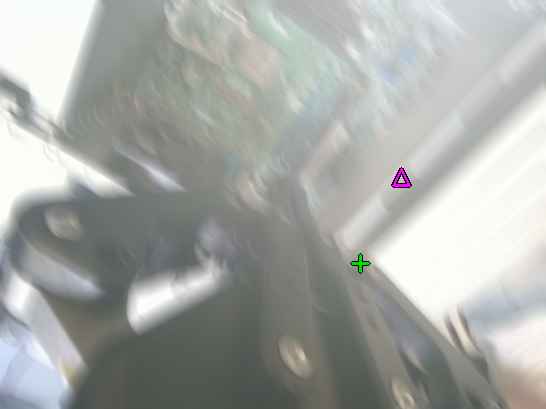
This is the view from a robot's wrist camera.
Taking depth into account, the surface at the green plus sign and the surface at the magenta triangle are 15.2 cm apart.
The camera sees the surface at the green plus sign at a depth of 11.5 cm.
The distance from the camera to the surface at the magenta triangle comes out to 24.7 cm.
